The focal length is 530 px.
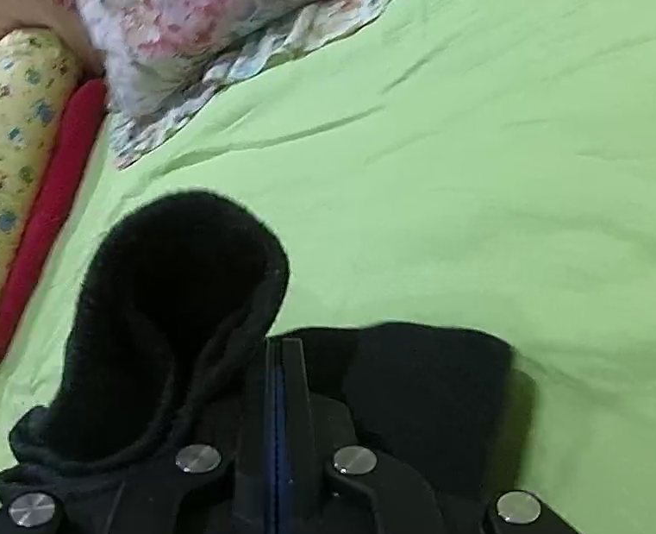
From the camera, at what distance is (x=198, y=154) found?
1.385 feet

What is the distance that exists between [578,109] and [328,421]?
0.135 meters

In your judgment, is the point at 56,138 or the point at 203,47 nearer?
the point at 203,47

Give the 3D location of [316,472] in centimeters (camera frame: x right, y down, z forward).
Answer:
(-0.1, 3.4, 8.4)

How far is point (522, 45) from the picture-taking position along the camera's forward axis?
0.197 meters

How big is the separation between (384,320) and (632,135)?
0.362 feet

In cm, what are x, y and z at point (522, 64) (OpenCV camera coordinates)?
(8.1, -8.0, 19.4)

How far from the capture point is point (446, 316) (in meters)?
0.178

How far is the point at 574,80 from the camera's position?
0.169m

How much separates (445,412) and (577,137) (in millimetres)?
100

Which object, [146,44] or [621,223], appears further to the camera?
[146,44]

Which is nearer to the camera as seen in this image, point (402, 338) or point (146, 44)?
point (402, 338)

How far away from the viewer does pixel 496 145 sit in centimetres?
19.1

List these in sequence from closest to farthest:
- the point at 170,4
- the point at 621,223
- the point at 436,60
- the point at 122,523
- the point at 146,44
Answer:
the point at 122,523 < the point at 621,223 < the point at 436,60 < the point at 170,4 < the point at 146,44

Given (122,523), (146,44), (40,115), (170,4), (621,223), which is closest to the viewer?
(122,523)

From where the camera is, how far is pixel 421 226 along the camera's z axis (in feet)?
0.681

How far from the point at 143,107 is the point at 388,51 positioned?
0.354 m

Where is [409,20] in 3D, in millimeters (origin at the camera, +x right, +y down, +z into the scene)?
(49, -137, 274)

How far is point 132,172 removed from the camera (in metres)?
0.545

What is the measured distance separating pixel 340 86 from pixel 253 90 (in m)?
0.095

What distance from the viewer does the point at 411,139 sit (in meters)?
0.240

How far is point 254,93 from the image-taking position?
379mm
